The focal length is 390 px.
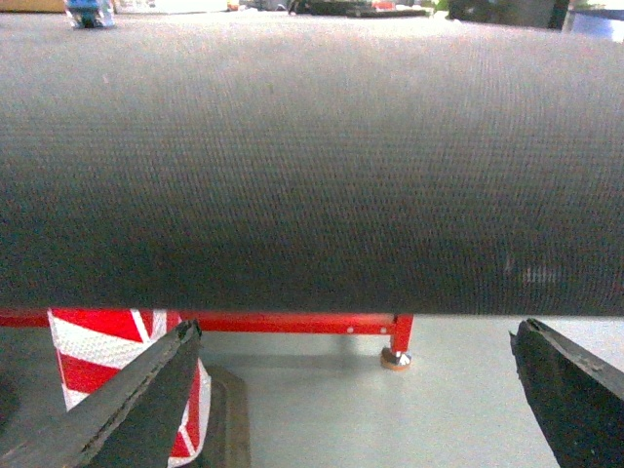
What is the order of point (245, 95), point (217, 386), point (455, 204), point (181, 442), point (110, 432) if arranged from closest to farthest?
point (110, 432) → point (455, 204) → point (245, 95) → point (181, 442) → point (217, 386)

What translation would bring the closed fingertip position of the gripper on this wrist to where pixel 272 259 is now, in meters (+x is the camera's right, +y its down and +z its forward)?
(-0.023, -0.017, 0.020)

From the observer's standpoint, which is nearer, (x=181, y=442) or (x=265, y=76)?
(x=265, y=76)

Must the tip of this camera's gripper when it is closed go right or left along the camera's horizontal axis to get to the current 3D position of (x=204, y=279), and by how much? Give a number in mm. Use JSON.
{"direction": "left", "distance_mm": 45}

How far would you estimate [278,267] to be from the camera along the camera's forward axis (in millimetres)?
122

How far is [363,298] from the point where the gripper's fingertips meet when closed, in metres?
0.03

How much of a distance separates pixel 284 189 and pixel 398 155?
3.7 centimetres

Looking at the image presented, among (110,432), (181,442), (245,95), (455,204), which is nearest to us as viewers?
(110,432)

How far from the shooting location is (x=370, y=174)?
118 mm

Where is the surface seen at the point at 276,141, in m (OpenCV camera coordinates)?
(-0.013, -0.032, 0.123)

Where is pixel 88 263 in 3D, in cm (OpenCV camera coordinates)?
(-7.3, 0.7, 12.3)

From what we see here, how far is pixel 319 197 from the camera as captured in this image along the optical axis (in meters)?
0.12

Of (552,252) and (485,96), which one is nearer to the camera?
(552,252)

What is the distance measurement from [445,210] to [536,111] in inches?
2.15

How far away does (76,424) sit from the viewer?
65 millimetres

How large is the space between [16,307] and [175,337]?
83mm

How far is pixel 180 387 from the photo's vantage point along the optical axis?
3.52 inches

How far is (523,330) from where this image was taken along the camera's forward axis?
0.10 m

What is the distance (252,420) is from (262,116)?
0.85m

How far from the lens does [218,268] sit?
4.82 inches

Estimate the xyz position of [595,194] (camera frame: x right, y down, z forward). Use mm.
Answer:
(85, -15, 120)

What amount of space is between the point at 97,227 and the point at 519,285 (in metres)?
0.13

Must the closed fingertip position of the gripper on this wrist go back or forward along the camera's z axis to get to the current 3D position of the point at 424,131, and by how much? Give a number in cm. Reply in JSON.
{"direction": "forward", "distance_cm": 2.5}

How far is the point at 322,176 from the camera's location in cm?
11.8

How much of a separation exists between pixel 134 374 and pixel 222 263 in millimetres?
49

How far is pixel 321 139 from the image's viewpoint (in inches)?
4.85
